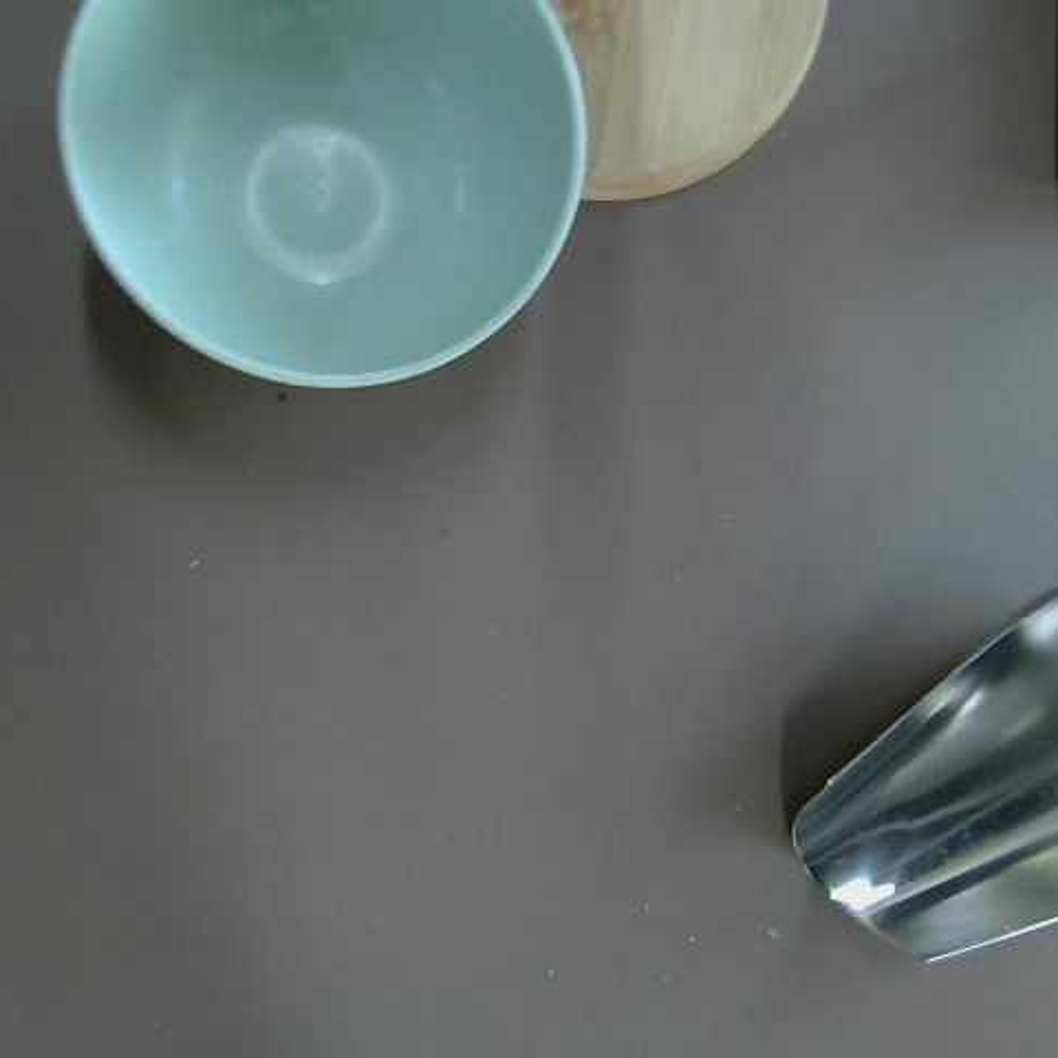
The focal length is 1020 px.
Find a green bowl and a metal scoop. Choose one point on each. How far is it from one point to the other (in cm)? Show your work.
Green bowl: at (327, 188), depth ≈ 30.9 cm
Metal scoop: at (948, 836), depth ≈ 31.9 cm
Offset across the image ≈ 27.8 cm
Depth offset = 31.9 − 30.9 = 1.0 cm
Straight-line distance = √(offset across the image² + depth offset²) = √(27.8² + 1.0²) = 27.8 cm
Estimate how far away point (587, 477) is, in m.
0.325
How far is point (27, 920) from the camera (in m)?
0.307
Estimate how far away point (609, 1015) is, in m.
0.327
